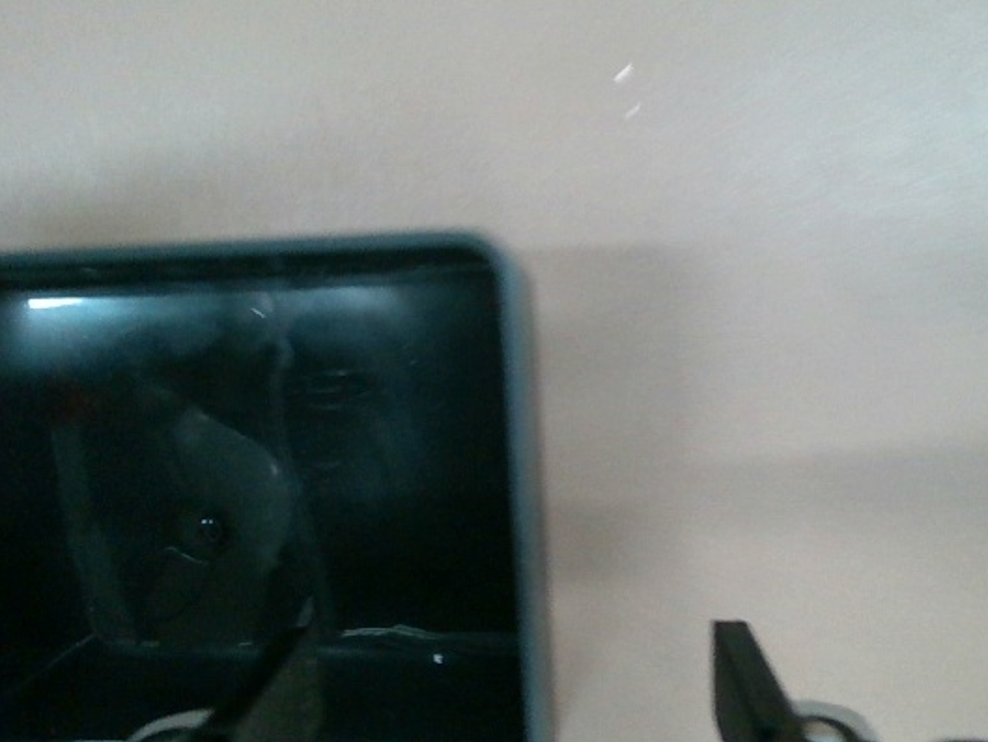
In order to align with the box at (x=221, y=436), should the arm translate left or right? Left
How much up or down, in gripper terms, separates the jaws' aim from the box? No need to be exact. Up 2cm
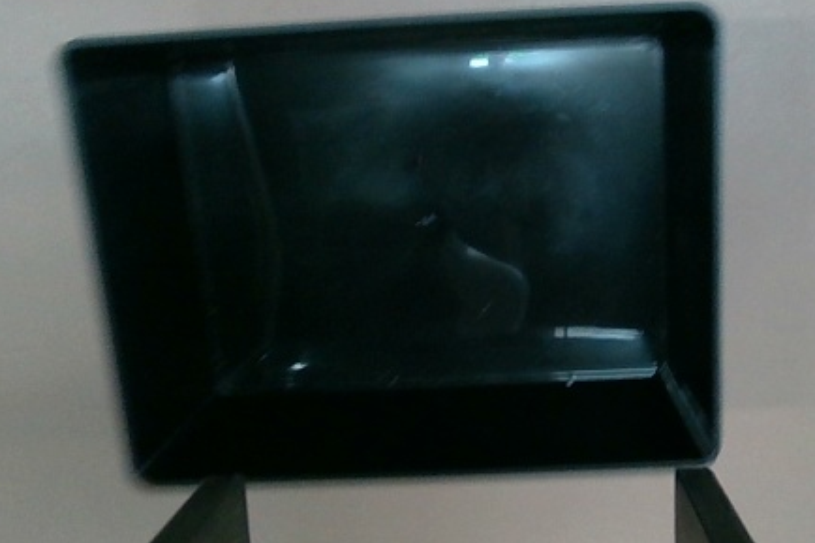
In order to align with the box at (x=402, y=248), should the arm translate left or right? Left
